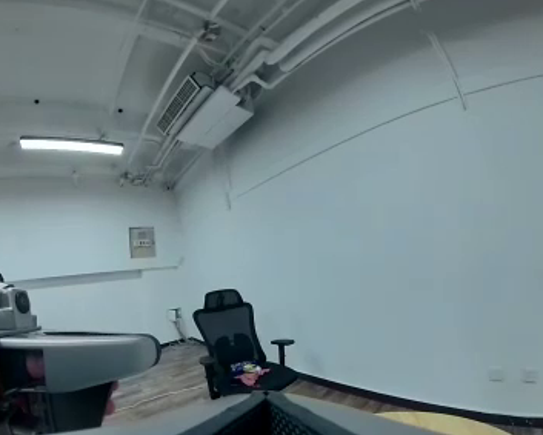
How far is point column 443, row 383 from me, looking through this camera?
Approx. 109 centimetres

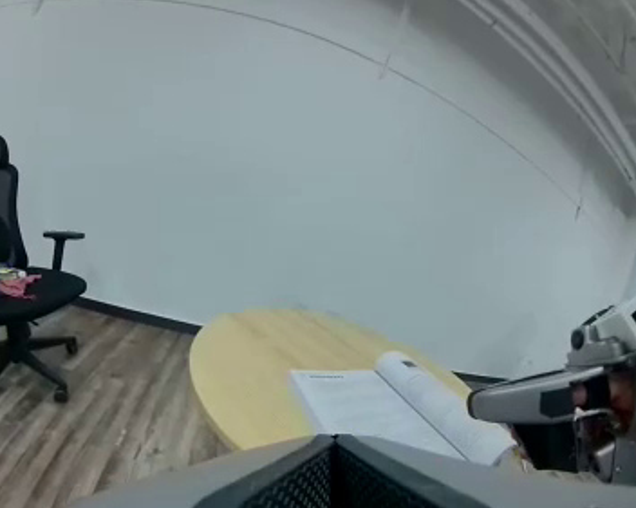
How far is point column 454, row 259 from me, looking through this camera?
Approx. 205 centimetres

